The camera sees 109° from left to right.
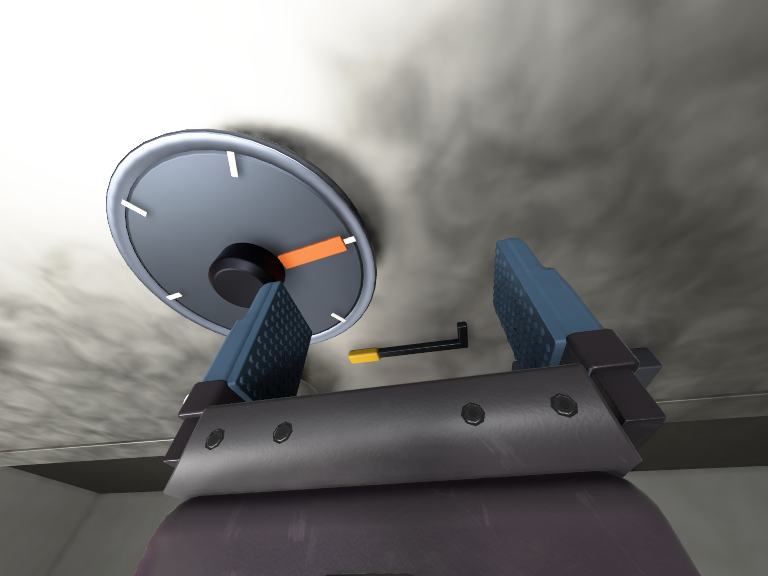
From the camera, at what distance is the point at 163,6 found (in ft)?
0.441

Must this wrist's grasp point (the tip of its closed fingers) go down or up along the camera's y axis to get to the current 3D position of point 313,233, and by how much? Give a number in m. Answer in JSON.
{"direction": "up", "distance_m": 0.039}

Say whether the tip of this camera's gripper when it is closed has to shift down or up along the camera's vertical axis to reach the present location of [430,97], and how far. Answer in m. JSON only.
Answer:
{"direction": "up", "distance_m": 0.111}

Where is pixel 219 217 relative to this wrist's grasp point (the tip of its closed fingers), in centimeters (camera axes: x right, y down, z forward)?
(-11.2, -4.9, 4.9)

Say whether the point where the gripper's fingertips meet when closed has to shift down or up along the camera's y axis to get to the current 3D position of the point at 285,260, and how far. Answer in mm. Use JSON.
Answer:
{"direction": "up", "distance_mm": 22}

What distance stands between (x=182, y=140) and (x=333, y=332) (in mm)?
171

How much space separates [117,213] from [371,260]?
168 millimetres

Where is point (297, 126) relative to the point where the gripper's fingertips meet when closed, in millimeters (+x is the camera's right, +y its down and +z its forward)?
(-56, -101, 36)

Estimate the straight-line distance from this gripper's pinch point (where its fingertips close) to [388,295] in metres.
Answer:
0.126

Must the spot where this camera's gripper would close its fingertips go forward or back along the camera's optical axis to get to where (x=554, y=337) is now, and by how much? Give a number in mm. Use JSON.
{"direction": "back", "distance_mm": 57}

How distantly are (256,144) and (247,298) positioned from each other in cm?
10.2

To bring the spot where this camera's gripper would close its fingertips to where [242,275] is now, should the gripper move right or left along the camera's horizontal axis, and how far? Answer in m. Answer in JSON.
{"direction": "left", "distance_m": 0.098}

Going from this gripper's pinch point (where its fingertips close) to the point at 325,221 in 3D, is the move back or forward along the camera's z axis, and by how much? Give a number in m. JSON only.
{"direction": "forward", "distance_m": 0.050}

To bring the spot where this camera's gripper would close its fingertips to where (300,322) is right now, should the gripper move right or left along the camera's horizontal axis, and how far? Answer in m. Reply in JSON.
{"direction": "left", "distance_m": 0.045}

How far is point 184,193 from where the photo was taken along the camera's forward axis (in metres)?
0.170

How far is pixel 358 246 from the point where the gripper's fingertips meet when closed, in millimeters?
72

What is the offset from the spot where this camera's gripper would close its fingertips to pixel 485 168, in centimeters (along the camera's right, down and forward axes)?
(6.3, -8.1, 5.0)

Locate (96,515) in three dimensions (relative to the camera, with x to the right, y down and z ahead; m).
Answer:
(-3.655, 2.892, 3.488)

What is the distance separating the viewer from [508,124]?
6.46 inches

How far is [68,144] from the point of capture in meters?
0.176
